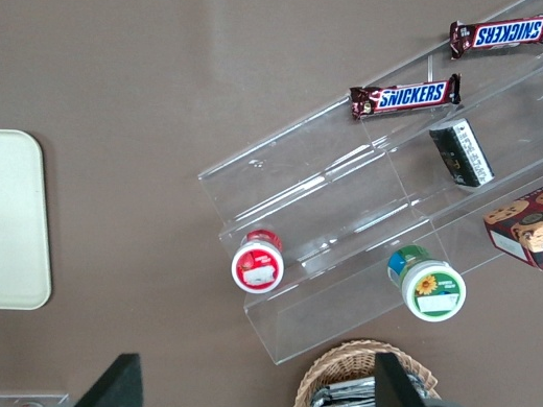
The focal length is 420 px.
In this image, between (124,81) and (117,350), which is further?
(117,350)

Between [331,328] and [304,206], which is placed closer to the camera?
[331,328]

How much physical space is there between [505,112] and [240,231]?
383 mm

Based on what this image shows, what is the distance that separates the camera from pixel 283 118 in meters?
0.55

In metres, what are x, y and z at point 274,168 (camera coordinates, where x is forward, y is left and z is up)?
(0.563, -0.004, 0.047)

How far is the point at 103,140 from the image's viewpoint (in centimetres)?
56.9

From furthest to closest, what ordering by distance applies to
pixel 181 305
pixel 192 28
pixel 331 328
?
pixel 181 305, pixel 192 28, pixel 331 328

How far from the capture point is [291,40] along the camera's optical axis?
54.2cm

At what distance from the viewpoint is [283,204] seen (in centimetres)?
56.6

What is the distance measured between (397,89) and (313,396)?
423 millimetres

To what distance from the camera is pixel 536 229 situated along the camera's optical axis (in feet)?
1.14

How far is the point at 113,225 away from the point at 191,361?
8.93 inches

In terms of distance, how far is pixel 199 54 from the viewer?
1.802 feet

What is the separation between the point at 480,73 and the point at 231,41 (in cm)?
32.6

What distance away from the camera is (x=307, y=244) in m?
0.58

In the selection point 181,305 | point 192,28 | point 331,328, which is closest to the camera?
point 331,328

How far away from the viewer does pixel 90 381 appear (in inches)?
25.62

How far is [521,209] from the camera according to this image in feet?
1.29

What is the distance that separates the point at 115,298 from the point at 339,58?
455 millimetres

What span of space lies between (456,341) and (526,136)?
0.30 m

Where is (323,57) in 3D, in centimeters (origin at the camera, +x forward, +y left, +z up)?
(54.4, -6.8, 19.0)

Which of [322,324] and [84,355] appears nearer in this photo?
[322,324]

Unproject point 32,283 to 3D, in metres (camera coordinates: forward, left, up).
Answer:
(0.599, 0.336, -0.113)
